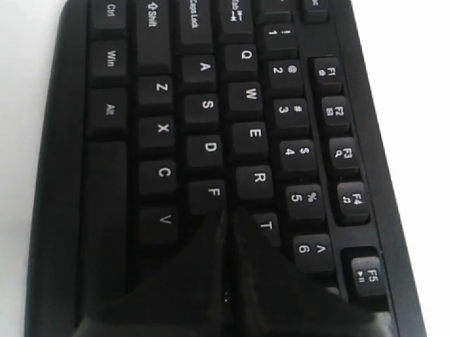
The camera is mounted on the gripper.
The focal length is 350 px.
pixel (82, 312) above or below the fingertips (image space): below
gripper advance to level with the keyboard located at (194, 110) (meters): 0.042
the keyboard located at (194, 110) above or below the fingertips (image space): above
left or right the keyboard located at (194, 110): left
